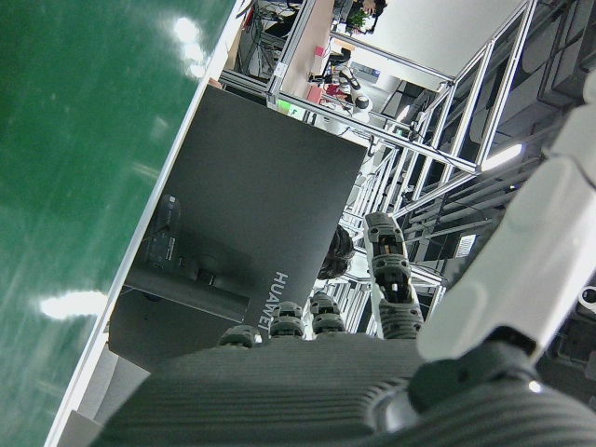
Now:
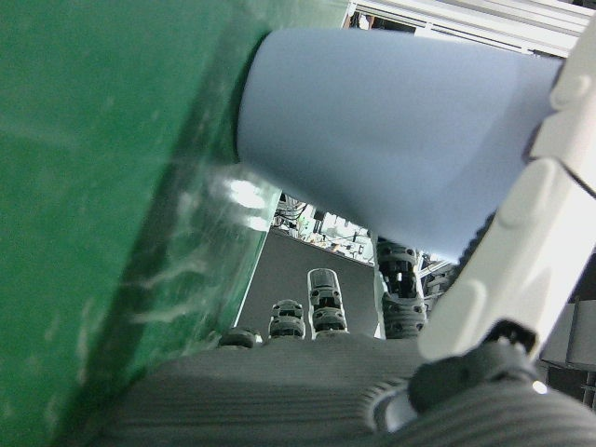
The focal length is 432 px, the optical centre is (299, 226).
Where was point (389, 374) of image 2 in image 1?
on the gripper
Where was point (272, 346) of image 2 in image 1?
on the gripper
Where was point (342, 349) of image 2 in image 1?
on the gripper
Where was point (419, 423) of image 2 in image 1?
on the gripper
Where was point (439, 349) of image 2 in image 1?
on the gripper
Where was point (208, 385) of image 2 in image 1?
on the gripper
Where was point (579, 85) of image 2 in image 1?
out of view
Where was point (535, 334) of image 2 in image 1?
on the gripper
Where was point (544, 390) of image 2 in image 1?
on the gripper
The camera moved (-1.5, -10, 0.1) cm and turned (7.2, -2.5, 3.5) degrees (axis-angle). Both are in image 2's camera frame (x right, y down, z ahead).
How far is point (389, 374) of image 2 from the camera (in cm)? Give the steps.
Match in image 1: it moves with the camera, so can't triangulate
Estimated depth ~ 8.3 cm
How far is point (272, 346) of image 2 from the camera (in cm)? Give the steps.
Match in image 1: it moves with the camera, so can't triangulate
Estimated depth ~ 9.9 cm
